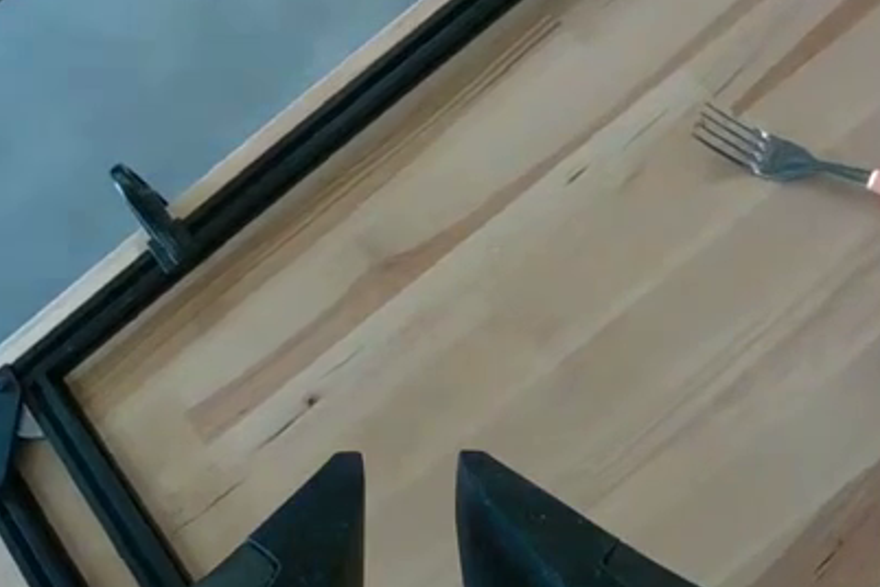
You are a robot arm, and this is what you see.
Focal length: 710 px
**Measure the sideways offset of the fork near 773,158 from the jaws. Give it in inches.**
right: 8.6 inches

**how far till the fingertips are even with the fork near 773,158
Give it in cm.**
30.5 centimetres

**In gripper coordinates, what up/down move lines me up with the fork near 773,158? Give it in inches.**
up: 1.2 inches

